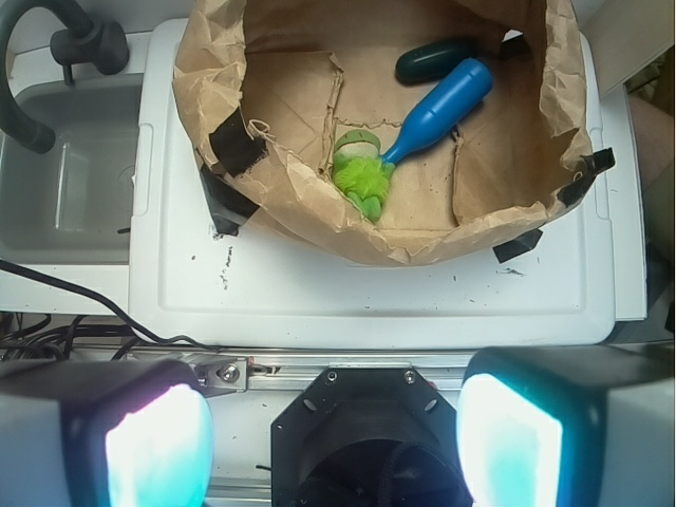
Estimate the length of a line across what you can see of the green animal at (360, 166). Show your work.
Physical size: about 5.6 cm
Edges: (337, 142), (387, 193)
Apparent size = sqrt((387 - 337)^2 + (193 - 142)^2) = 71 px
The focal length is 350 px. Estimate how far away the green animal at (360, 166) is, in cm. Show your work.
Depth = focal length * physical size / apparent size = 350 * 5.6 / 71 = 27.6 cm
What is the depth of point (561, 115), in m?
0.192
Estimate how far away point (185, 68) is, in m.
0.211
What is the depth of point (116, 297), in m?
0.315
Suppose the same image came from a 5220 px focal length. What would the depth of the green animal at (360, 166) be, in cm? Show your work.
Depth = focal length * physical size / apparent size = 5220 * 5.6 / 71 = 411.7 cm
